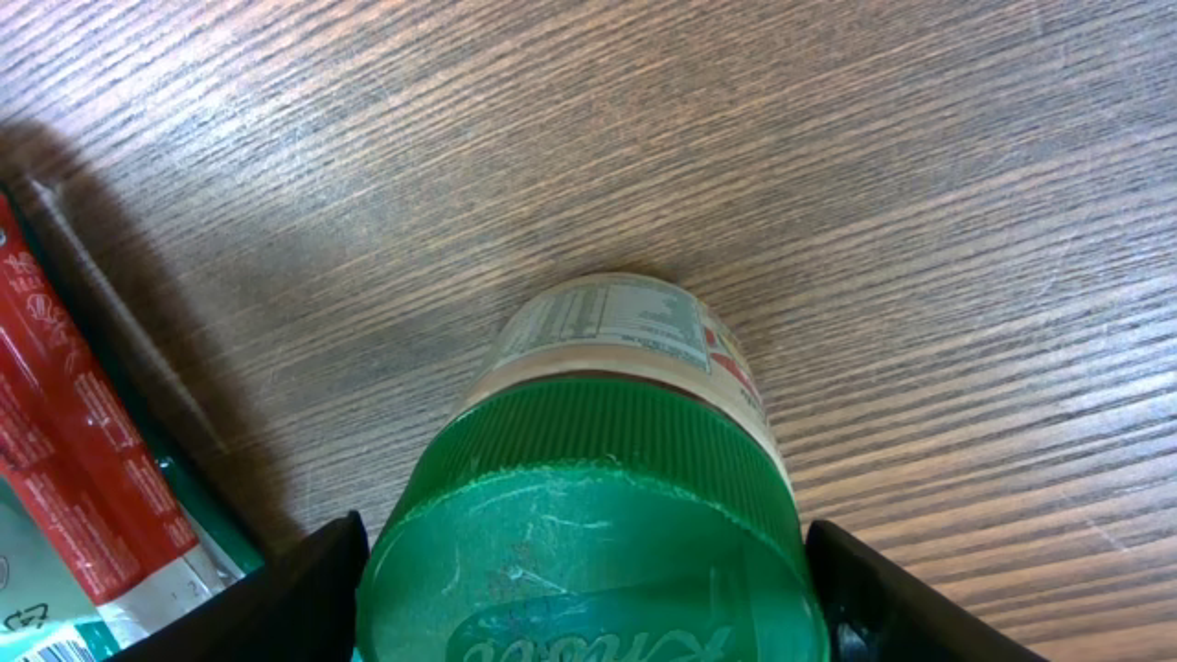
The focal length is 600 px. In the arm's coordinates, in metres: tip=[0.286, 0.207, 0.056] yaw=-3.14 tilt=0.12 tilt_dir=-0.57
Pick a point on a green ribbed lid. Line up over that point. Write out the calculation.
Green ribbed lid: at (651, 460)
Spot straight below the gripper: (581, 548)
Offset right in the picture ≈ 0.011 m
Offset up in the picture ≈ 0.025 m
Picture right, in the arm's axes = (cos(yaw), sin(yaw)) = (cos(-3.14), sin(-3.14)) = (-1.000, -0.002)
Picture up, in the arm's axes = (-sin(yaw), cos(yaw)) = (0.002, -1.000)
Move = offset right * picture right + offset up * picture up = 0.011 * (-1.000, -0.002) + 0.025 * (0.002, -1.000) = (-0.011, -0.025) m
Target = tip + move = (0.286, 0.207) + (-0.011, -0.025) = (0.275, 0.182) m
Distance to move = sqrt((-0.011)^2 + (-0.025)^2) = 0.027 m
Lined up to begin with (within 0.02 m)? 0.027 >= 0.02, so no
